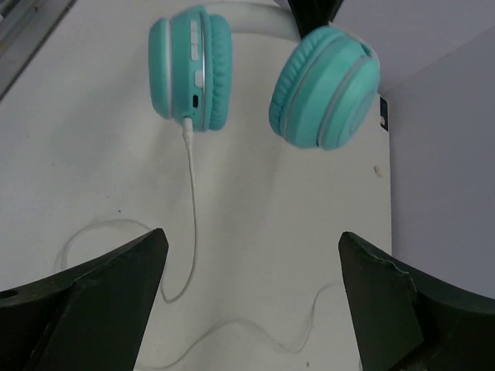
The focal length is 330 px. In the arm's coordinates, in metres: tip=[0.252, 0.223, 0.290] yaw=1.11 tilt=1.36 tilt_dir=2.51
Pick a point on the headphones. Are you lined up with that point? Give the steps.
Headphones: pixel (328, 80)
Going straight down, the gripper lands at: (99, 296)
Error right in the image ≈ 0.041 m
Error up in the image ≈ 0.106 m
Image right, in the arm's axes = (cos(yaw), sin(yaw)) = (cos(1.11), sin(1.11)) = (0.445, 0.896)
Image up, in the arm's axes = (-sin(yaw), cos(yaw)) = (-0.896, 0.445)
Move = error right × image right + error up × image up = 0.041 × (0.445, 0.896) + 0.106 × (-0.896, 0.445) = (-0.077, 0.084) m
New position = tip + move = (0.252, 0.223) + (-0.077, 0.084) = (0.175, 0.307) m
Length of the move = √((-0.077)² + 0.084²) = 0.114 m
Lined up (within 0.02 m)? 0.114 ≥ 0.02, so no
